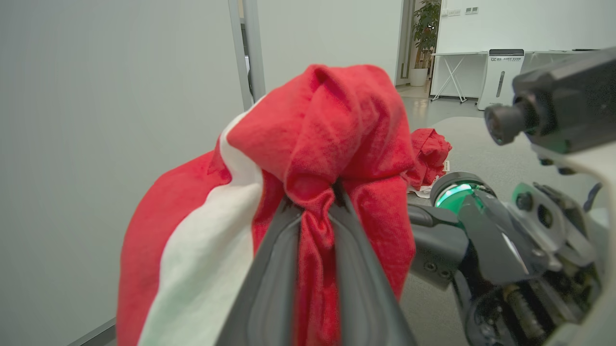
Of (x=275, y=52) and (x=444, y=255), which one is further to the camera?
(x=275, y=52)

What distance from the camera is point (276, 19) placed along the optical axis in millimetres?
695

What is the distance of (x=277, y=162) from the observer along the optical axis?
0.08m

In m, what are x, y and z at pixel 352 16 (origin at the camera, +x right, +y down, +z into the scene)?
(0.178, -0.616, 0.946)

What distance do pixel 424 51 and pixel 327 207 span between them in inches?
204.16

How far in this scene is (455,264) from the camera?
0.10 m

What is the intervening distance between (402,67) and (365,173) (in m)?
5.17

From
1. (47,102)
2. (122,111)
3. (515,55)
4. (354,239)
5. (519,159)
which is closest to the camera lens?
(354,239)

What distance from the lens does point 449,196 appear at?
0.15m

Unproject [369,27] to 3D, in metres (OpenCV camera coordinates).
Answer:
(0.276, -0.632, 1.052)

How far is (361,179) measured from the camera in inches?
3.61

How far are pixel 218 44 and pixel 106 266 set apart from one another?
0.59 meters

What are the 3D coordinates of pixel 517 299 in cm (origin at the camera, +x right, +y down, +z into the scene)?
(8.1, 5.2, 8.7)

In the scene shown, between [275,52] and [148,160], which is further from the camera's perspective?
[275,52]

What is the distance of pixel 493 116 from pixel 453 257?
0.209ft

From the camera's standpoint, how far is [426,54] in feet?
14.05

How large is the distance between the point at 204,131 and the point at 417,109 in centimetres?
332.8

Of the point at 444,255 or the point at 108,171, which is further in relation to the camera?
the point at 108,171

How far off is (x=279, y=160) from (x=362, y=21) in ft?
3.74

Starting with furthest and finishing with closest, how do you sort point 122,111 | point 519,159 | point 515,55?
point 515,55, point 519,159, point 122,111

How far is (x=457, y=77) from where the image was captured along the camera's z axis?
11.551 ft

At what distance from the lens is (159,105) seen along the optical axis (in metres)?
0.53

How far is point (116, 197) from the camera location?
0.50m
